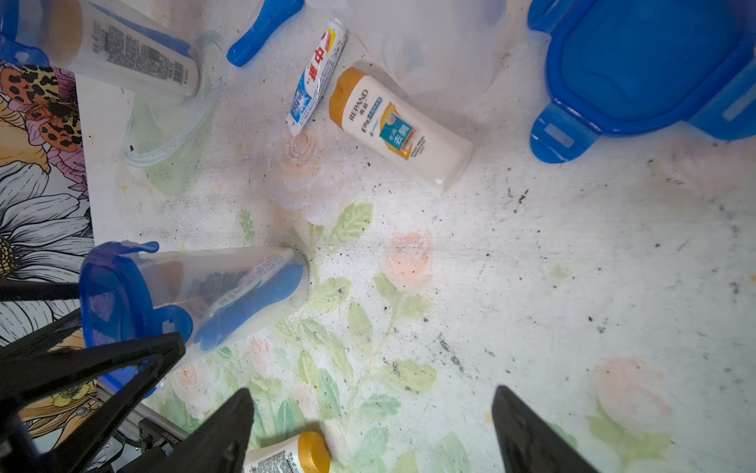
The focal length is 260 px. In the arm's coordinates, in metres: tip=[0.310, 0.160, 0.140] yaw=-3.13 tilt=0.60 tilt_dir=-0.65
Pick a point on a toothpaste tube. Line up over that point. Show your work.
Toothpaste tube: pixel (317, 78)
Spot straight below the gripper: (451, 298)
Gap right in the picture ~ -0.120 m
Gap up in the picture ~ 0.173 m
Picture right, in the arm's axes = (cos(yaw), sin(yaw)) = (cos(-3.13), sin(-3.13)) = (-1.000, -0.012)
Picture up, in the arm's axes = (-sin(yaw), cos(yaw)) = (0.012, -1.000)
Move = gap right * picture right + gap up * picture up = -0.120 * (-1.000, -0.012) + 0.173 * (0.012, -1.000) = (0.122, -0.172) m
Target = tip + move = (0.310, 0.160) + (0.122, -0.172) = (0.432, -0.012) m
Distance to move = sqrt(0.122**2 + (-0.172)**2) = 0.211 m
Already lined up (within 0.02 m)? 0.211 >= 0.02, so no
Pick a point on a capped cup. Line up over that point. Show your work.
Capped cup: pixel (175, 270)
Spot straight below the gripper: (451, 298)
Gap right in the picture ~ -0.151 m
Gap up in the picture ~ 0.028 m
Picture right, in the arm's axes = (cos(yaw), sin(yaw)) = (cos(-3.13), sin(-3.13)) = (-1.000, -0.012)
Picture up, in the arm's axes = (-sin(yaw), cos(yaw)) = (0.012, -1.000)
Move = gap right * picture right + gap up * picture up = -0.151 * (-1.000, -0.012) + 0.028 * (0.012, -1.000) = (0.151, -0.026) m
Target = tip + move = (0.310, 0.160) + (0.151, -0.026) = (0.461, 0.134) m
Distance to move = sqrt(0.151**2 + (-0.026)**2) = 0.153 m
Already lined up (within 0.02 m)? 0.153 >= 0.02, so no
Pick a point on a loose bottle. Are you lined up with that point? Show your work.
Loose bottle: pixel (399, 129)
Spot straight below the gripper: (451, 298)
Gap right in the picture ~ -0.036 m
Gap up in the picture ~ 0.118 m
Picture right, in the arm's axes = (cos(yaw), sin(yaw)) = (cos(-3.13), sin(-3.13)) = (-1.000, -0.012)
Picture up, in the arm's axes = (-sin(yaw), cos(yaw)) = (0.012, -1.000)
Move = gap right * picture right + gap up * picture up = -0.036 * (-1.000, -0.012) + 0.118 * (0.012, -1.000) = (0.037, -0.118) m
Target = tip + move = (0.310, 0.160) + (0.037, -0.118) = (0.347, 0.042) m
Distance to move = sqrt(0.037**2 + (-0.118)**2) = 0.124 m
Lined up (within 0.02 m)? 0.124 >= 0.02, so no
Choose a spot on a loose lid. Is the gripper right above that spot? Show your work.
Loose lid: pixel (638, 66)
Spot straight below the gripper: (451, 298)
Gap right in the picture ~ 0.097 m
Gap up in the picture ~ 0.137 m
Picture right, in the arm's axes = (cos(yaw), sin(yaw)) = (cos(-3.13), sin(-3.13)) = (-1.000, -0.012)
Picture up, in the arm's axes = (-sin(yaw), cos(yaw)) = (0.012, -1.000)
Move = gap right * picture right + gap up * picture up = 0.097 * (-1.000, -0.012) + 0.137 * (0.012, -1.000) = (-0.095, -0.138) m
Target = tip + move = (0.310, 0.160) + (-0.095, -0.138) = (0.215, 0.022) m
Distance to move = sqrt((-0.095)**2 + (-0.138)**2) = 0.168 m
Lined up (within 0.02 m)? 0.168 >= 0.02, so no
